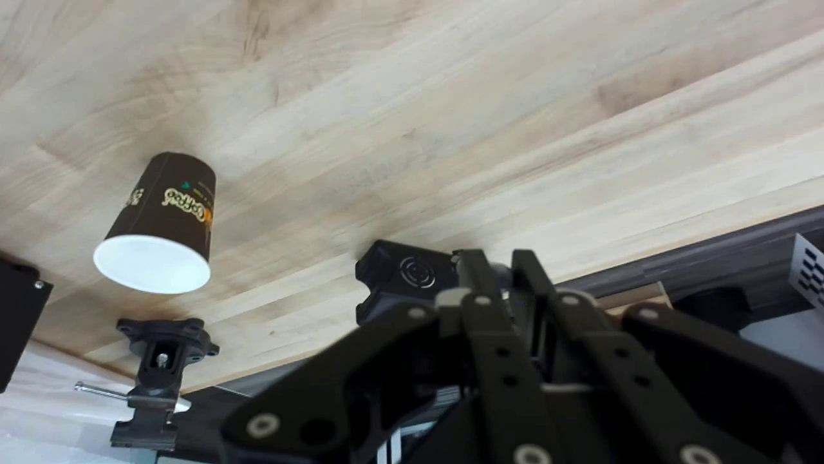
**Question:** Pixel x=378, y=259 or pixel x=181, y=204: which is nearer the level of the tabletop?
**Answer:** pixel x=378, y=259

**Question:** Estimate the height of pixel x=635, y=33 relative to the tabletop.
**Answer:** 0.00 m

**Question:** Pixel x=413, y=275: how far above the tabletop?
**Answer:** 0.05 m

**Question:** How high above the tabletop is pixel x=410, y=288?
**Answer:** 0.07 m

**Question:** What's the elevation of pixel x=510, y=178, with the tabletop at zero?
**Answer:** 0.00 m

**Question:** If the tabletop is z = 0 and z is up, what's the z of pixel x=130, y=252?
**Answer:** 0.11 m

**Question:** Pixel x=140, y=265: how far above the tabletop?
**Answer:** 0.11 m

